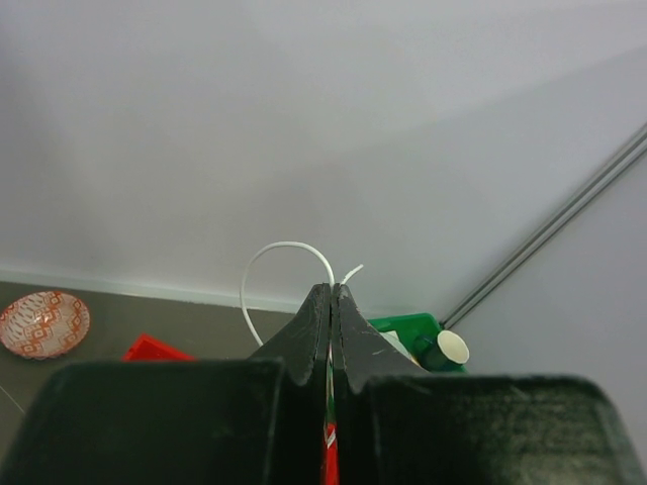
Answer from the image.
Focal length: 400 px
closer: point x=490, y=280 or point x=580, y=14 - point x=580, y=14
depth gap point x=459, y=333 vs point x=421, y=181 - 357 mm
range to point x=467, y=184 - 785 mm
